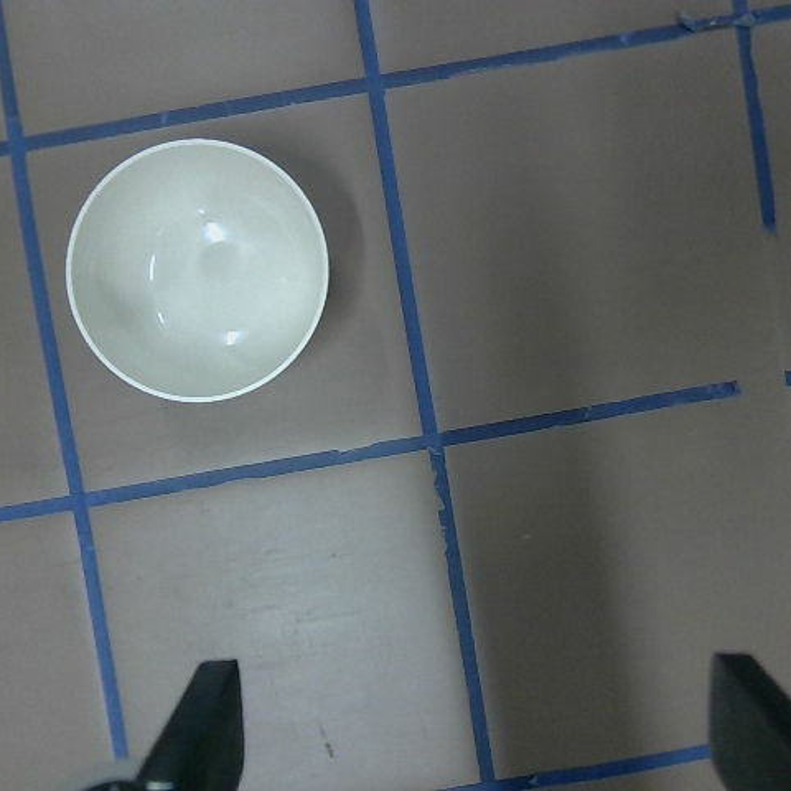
Robot, how far forward along the gripper's pointing direction is the bowl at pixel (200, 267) from your fingertips? In millimetres, please.

353 millimeters.

In image space from the wrist cam, does the gripper go up or down toward the bowl?

Up.

The bowl sideways from the fingers: how far? In millimetres, please.

Left by 153 millimeters.

